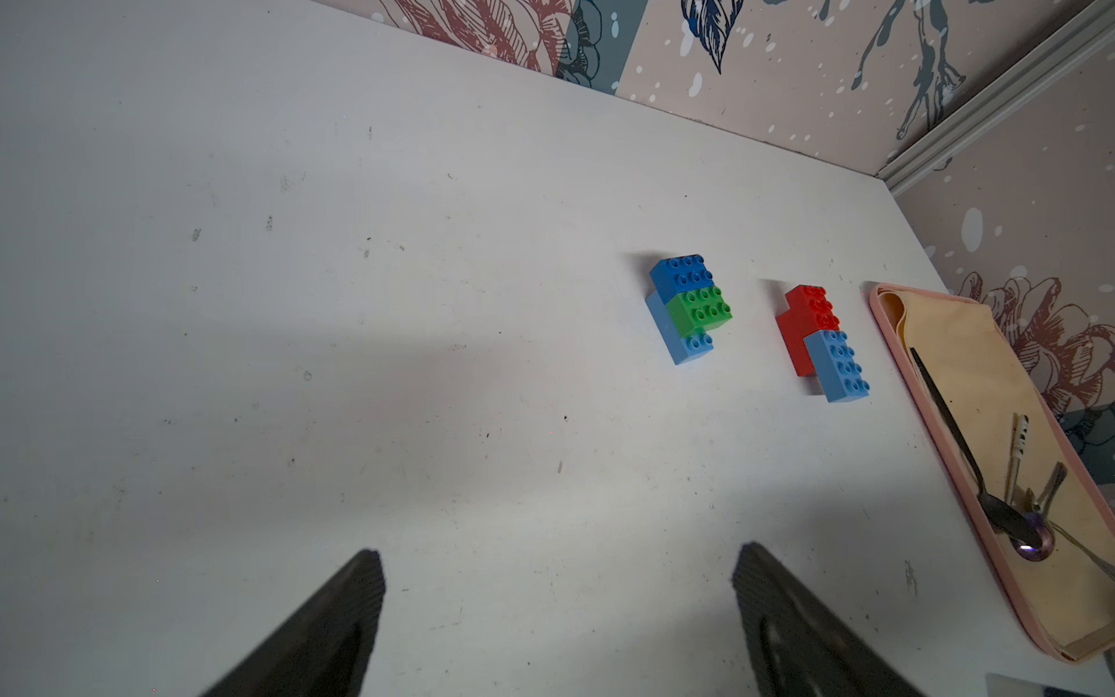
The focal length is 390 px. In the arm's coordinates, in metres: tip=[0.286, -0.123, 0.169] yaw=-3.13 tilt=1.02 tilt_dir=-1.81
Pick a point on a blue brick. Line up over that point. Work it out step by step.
Blue brick: at (826, 344)
Going straight down, the gripper lands at: (455, 568)
Offset right in the picture ~ 0.320 m
Offset up in the picture ~ 0.173 m
Picture right, in the arm's axes = (cos(yaw), sin(yaw)) = (cos(-3.13), sin(-3.13)) = (-1.000, -0.012)
Picture up, in the arm's axes = (-sin(yaw), cos(yaw)) = (0.012, -1.000)
Move = offset right * picture right + offset up * picture up = 0.320 * (-1.000, -0.012) + 0.173 * (0.012, -1.000) = (-0.318, -0.177) m
Target = tip + move = (0.286, -0.123) + (-0.318, -0.177) = (-0.032, -0.300) m
Distance to move = sqrt((-0.318)**2 + (-0.177)**2) = 0.364 m
Lined up already (within 0.02 m)? 0.364 >= 0.02, so no
